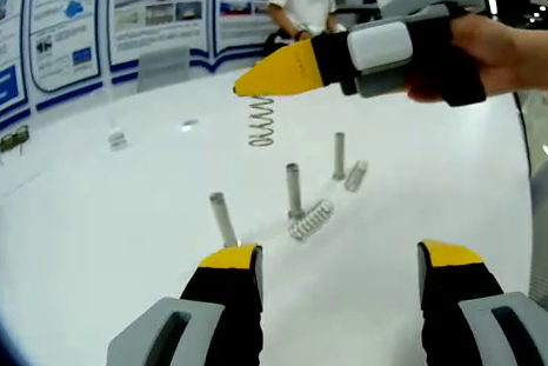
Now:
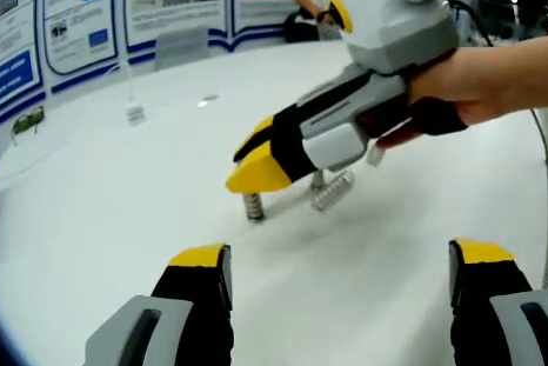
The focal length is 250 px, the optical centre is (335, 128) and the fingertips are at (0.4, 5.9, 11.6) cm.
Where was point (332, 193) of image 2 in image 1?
[311, 222]
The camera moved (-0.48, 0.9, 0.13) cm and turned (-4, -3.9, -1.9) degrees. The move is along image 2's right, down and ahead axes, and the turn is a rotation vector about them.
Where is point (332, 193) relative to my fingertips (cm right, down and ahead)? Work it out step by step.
Match in image 1: (311, 222)
Lens distortion: small
Without the rotation = (311, 222) rotated by (4, 3.9, 1.9) degrees = (326, 202)
Shift in y = 202 - 193 = 9 px, too small to triangulate
Depth ≈ 22.9 cm
Right of the camera = (x - centre x) · depth / focal length = (332 - 335) · 22.9 / 250 = -0.3 cm
Down from the camera = (y - centre y) · depth / focal length = (193 - 128) · 22.9 / 250 = 6.0 cm
Offset = (right, down, depth) - fingertips = (-0.3, 6.0, 22.9) - (0.4, 5.9, 11.6) = (-0.7, 0.1, 11.3) cm
Would closing now pinch that exact spot? no
